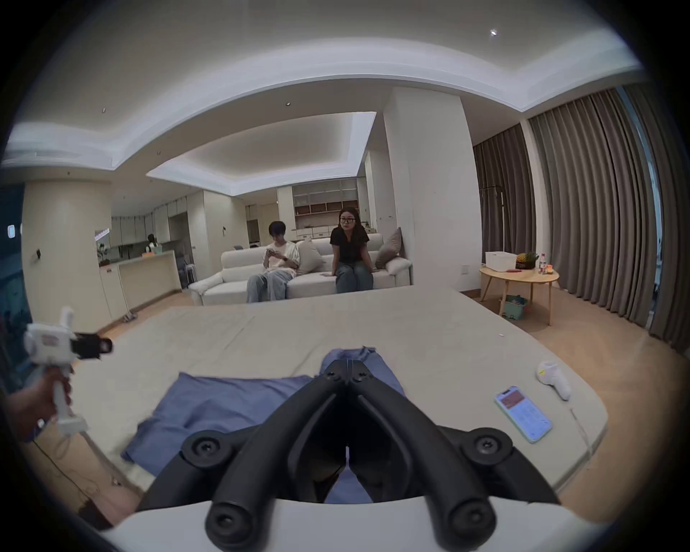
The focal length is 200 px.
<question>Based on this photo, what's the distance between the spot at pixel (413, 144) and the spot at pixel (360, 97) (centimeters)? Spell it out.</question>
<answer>Eighty-eight centimetres</answer>
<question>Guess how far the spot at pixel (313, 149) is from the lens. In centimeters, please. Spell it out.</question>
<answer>Three hundred seventy-six centimetres</answer>
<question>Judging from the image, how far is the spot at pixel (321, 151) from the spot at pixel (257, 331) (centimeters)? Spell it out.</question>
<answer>Four hundred thirty-two centimetres</answer>
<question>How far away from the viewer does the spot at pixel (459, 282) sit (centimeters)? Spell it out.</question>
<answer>One hundred ninety-six centimetres</answer>
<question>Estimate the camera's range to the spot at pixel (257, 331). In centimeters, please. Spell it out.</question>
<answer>Seventy-nine centimetres</answer>
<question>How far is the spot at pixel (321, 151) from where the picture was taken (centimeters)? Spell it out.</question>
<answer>Three hundred ninety-three centimetres</answer>
